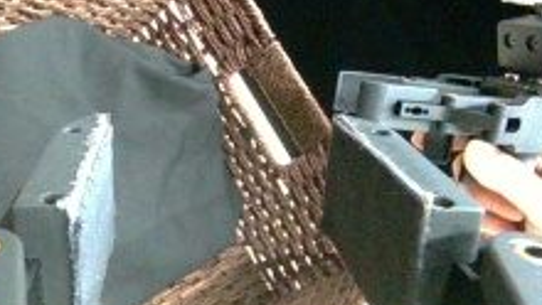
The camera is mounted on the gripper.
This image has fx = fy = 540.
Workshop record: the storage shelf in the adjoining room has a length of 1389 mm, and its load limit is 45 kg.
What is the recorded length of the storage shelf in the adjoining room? The recorded length of the storage shelf is 1389 mm.
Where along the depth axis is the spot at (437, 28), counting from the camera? The spot at (437, 28) appears at a camera distance of 1.299 meters.
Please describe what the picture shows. A gripper with two grey jaws is positioned over a brown woven container holding a dark grey piece of fabric, with part of a person's hand visible at the right.
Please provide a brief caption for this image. A two-jawed gripper hovers above a woven basket.
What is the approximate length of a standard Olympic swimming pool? A standard Olympic swimming pool is 50 metres long.
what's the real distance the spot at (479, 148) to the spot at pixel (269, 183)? The estimated distance from the spot at pixel (269, 183) to the spot at (479, 148) is 0.155 meters.
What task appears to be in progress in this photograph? Handling fabric at a woven basket
